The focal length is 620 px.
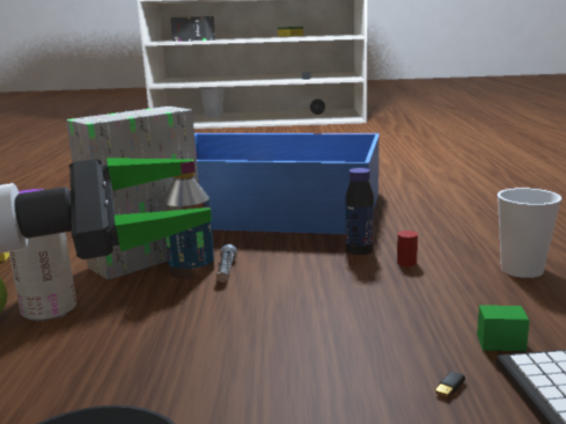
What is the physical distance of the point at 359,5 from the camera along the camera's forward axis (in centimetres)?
212.0

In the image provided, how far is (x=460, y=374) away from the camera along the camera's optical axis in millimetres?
591

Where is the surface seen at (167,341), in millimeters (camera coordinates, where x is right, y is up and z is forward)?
(-130, -145, 695)

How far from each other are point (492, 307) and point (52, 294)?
50.8 centimetres

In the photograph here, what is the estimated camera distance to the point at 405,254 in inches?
34.29

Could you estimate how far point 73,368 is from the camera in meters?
0.646

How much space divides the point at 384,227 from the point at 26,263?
1.867ft

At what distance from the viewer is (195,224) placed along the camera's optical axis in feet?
1.898

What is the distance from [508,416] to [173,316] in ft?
1.311

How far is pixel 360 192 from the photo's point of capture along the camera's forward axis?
90.1 cm

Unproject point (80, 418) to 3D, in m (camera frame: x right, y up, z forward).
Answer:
(-0.161, -0.165, 0.493)

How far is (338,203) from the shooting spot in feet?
3.299

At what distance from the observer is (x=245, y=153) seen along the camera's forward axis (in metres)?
1.281

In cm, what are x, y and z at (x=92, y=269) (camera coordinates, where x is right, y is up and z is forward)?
(-27.8, -8.4, 90.5)

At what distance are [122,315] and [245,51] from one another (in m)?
1.728

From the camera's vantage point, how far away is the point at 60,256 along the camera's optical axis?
74.5 centimetres
